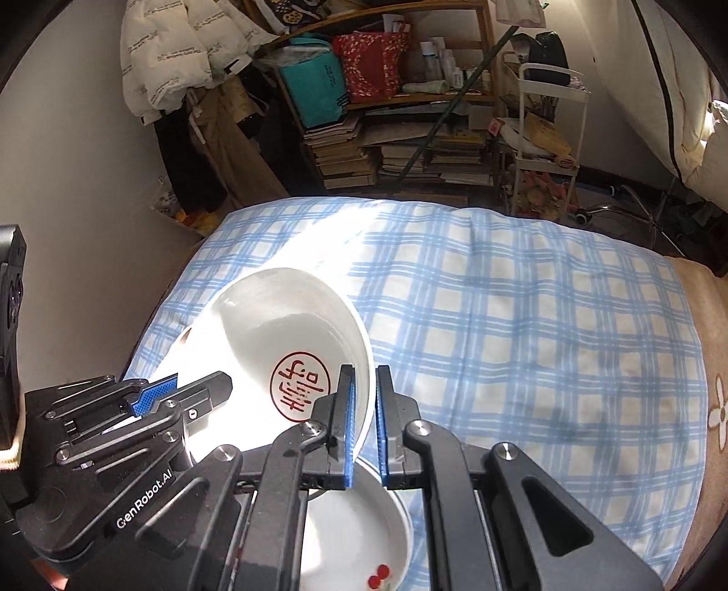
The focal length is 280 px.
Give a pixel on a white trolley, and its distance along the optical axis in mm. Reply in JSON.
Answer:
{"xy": [550, 136], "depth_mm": 526}

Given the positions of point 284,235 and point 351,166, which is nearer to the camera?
point 284,235

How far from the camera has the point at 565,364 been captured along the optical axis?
214mm

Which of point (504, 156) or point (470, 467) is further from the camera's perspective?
point (504, 156)

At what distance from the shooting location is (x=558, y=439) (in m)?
0.182

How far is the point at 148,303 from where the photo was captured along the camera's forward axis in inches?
38.92

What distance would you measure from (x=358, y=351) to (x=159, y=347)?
423 millimetres

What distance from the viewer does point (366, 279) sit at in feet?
1.078

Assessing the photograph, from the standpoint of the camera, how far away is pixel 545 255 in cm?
28.6

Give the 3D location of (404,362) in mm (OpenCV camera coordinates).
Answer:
(40, 58, 264)

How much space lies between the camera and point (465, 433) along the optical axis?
210 millimetres

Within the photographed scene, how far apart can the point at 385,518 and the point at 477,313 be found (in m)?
0.217

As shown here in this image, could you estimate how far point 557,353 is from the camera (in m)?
0.222

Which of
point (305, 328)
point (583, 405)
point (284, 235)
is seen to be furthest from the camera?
point (284, 235)

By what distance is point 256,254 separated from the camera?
41.3 cm

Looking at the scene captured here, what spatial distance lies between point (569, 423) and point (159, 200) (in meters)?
1.317

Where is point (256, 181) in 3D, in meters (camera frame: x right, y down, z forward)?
(-0.411, -0.465, 0.963)

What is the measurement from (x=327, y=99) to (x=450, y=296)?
794mm
